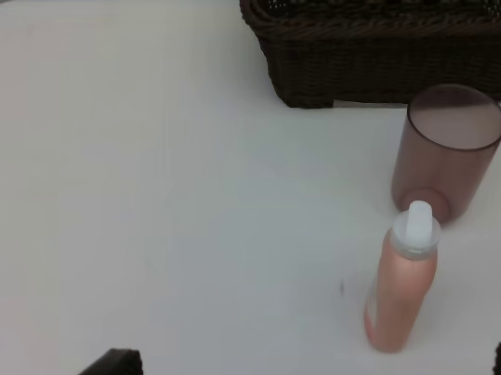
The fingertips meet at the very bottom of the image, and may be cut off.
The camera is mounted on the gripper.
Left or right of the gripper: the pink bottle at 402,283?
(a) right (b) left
a
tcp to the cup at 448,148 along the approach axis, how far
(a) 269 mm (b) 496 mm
a
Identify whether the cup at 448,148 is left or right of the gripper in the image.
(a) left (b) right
b
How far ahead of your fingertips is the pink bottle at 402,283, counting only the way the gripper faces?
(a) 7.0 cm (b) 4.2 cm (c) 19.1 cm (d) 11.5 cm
c
